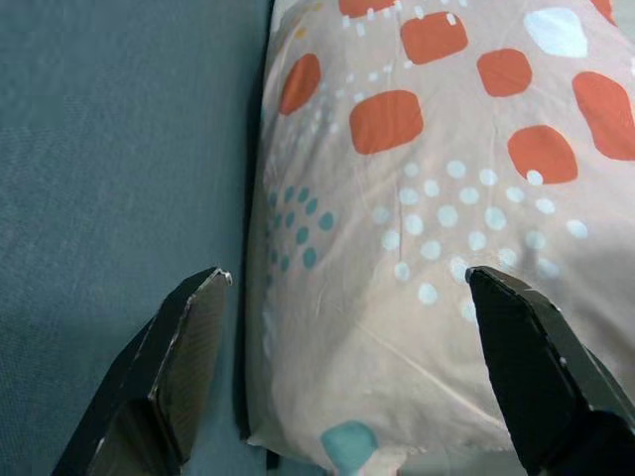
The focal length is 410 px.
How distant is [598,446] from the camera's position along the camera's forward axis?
6.6cm

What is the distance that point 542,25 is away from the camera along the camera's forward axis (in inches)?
13.16

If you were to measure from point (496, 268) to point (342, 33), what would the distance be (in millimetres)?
260

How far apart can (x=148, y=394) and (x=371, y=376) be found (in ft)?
0.68

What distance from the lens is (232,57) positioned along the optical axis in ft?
1.31

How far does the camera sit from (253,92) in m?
0.49

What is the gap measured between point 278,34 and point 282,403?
1.294 ft

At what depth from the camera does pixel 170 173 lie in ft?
0.81

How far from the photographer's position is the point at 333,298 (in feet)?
0.92

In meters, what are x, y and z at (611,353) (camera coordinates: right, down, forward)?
(0.167, 0.066, 0.235)

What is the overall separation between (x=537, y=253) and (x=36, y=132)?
265 millimetres

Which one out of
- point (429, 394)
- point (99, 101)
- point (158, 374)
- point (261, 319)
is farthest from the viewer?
point (261, 319)

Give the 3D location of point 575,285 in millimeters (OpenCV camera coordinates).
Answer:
(151, 27, 242)

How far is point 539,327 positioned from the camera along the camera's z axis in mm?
79

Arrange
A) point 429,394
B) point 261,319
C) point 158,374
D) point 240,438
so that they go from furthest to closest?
point 240,438, point 261,319, point 429,394, point 158,374

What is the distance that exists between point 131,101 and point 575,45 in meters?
0.34

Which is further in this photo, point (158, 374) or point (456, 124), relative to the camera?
point (456, 124)

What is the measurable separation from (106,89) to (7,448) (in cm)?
14.5

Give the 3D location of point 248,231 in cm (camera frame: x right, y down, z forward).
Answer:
(-8.1, -0.9, 43.9)

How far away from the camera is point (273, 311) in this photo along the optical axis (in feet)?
1.05

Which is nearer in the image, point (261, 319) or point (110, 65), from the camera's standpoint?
point (110, 65)

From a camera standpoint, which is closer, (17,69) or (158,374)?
(158,374)

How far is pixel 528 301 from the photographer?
0.280 feet
